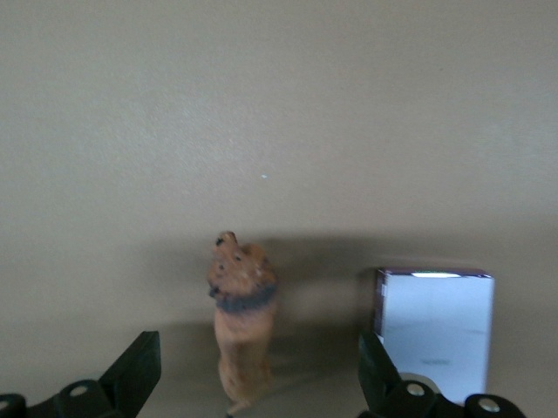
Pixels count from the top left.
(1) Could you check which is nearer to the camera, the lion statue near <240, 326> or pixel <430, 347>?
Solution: The lion statue near <240, 326>
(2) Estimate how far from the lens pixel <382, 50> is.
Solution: 8.5in
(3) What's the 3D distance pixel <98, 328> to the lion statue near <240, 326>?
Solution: 4.2in
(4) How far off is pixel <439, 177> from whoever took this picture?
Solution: 8.8in
